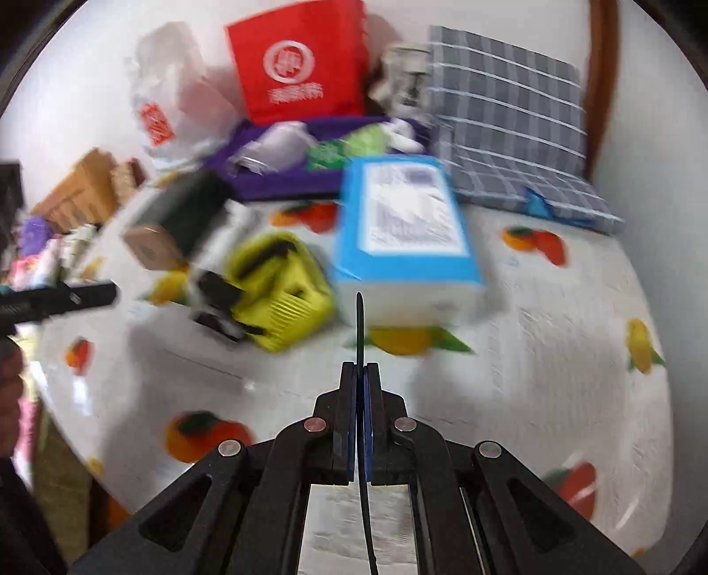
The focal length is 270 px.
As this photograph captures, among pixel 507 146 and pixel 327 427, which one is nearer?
pixel 327 427

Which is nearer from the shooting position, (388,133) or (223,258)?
(223,258)

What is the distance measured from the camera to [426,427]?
7.5 centimetres

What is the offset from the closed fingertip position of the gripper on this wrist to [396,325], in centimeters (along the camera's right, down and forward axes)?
(2.5, -1.9, 6.4)

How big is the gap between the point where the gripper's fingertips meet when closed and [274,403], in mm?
78

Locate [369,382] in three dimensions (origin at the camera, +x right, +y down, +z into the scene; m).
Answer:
(0.004, 0.031, 0.101)

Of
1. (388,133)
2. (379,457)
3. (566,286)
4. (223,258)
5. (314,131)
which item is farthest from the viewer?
(314,131)

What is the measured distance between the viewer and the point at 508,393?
0.159 m

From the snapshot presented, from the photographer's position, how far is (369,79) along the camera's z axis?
0.381m

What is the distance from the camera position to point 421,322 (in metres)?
0.188

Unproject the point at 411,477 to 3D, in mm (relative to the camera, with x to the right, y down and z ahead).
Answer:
(14, 48, 62)

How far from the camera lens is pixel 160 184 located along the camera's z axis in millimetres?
413

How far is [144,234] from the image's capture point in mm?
211

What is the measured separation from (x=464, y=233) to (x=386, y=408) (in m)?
0.134

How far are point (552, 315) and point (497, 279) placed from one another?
0.060m

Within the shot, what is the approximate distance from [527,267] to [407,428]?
8.54 inches

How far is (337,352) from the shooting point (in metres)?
0.188

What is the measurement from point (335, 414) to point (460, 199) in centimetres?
26.4

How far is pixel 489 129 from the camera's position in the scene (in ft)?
0.998

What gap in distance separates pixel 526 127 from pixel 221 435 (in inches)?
20.11

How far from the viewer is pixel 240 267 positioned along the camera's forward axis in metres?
0.221

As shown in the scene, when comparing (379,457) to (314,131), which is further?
(314,131)

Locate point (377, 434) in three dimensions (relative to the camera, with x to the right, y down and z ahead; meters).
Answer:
(0.005, 0.040, 0.074)

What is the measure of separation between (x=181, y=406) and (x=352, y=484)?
140 millimetres

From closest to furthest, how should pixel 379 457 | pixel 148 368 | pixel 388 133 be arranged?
pixel 379 457 → pixel 148 368 → pixel 388 133

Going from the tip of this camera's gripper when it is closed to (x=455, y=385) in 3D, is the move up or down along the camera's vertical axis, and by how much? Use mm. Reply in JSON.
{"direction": "down", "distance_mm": 20}

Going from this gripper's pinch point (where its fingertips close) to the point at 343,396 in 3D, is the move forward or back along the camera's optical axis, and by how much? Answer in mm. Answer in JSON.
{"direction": "back", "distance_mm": 37}
